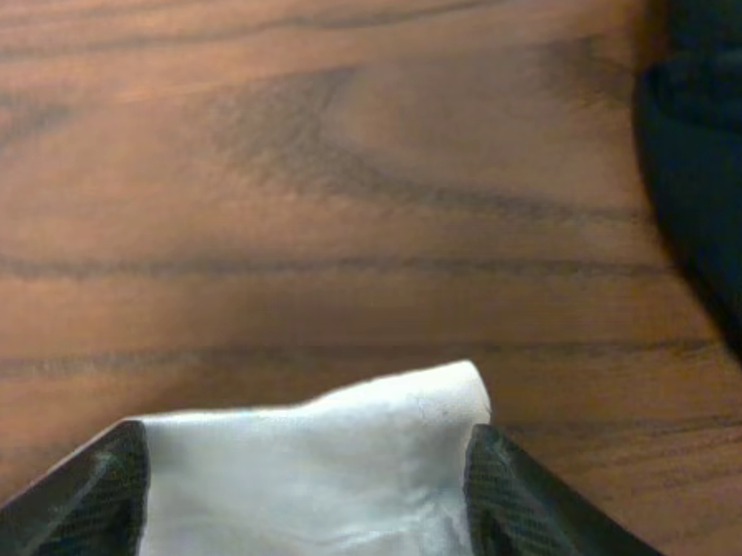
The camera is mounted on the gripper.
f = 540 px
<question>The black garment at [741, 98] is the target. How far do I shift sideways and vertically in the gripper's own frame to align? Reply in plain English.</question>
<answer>Aligning the claw with the black garment at [741, 98] in the end effector's frame takes 87 millimeters right and 58 millimeters up.</answer>
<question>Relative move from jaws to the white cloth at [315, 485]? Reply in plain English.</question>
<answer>2 millimeters right, 9 millimeters down and 4 millimeters forward from the fingertips.</answer>
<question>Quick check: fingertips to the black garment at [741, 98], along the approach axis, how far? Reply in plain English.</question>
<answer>40 millimeters from the fingertips.</answer>
